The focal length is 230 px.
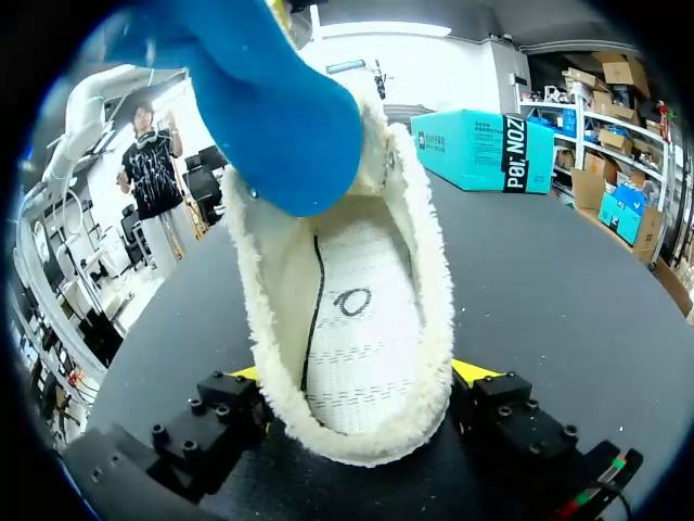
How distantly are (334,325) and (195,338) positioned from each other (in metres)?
0.127

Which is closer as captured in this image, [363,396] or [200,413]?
[200,413]

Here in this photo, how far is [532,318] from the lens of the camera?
0.121 meters

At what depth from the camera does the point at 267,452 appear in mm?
77

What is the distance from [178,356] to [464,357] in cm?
20.0

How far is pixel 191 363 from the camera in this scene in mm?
122

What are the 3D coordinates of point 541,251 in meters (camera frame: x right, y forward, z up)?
(0.187, 0.182, 0.026)

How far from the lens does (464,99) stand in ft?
8.096

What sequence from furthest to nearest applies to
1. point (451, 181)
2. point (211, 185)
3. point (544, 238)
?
point (211, 185) > point (451, 181) > point (544, 238)

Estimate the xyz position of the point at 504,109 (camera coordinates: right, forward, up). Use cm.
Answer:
(227.9, 234.3, 267.0)

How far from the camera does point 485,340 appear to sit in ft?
0.382

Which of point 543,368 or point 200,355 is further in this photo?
point 200,355

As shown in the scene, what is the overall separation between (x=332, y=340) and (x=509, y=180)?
41.5 cm

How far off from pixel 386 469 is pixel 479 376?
56 millimetres

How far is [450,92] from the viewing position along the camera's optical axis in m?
2.428

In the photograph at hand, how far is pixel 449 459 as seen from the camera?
0.224ft

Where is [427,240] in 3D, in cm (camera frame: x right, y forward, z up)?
(2.5, 8.2, 1.4)

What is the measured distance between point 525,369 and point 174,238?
6.756 feet

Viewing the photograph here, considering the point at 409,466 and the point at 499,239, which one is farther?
the point at 499,239

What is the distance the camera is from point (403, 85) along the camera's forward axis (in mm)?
2401

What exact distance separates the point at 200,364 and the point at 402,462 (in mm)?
141

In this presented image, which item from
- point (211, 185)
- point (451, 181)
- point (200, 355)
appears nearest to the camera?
point (200, 355)

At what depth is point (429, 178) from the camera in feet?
1.426
